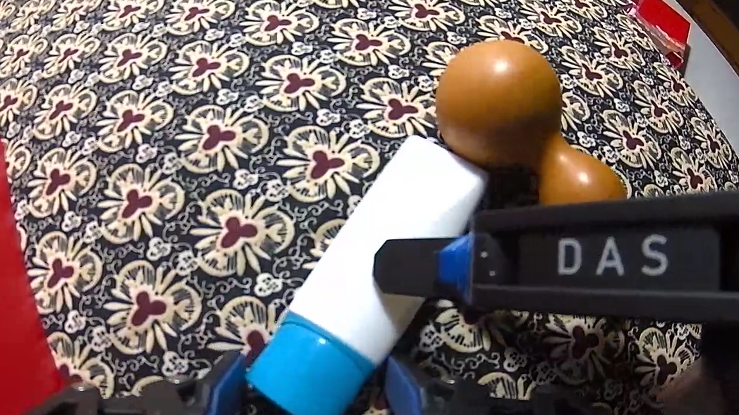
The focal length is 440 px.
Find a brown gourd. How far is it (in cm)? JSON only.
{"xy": [494, 111], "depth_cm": 14.5}
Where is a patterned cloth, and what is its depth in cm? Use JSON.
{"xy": [189, 98], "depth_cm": 20.4}
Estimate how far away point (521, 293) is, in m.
0.073
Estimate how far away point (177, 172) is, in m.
0.189
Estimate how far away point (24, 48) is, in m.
0.228
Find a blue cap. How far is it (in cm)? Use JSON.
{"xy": [307, 381], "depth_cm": 13.0}
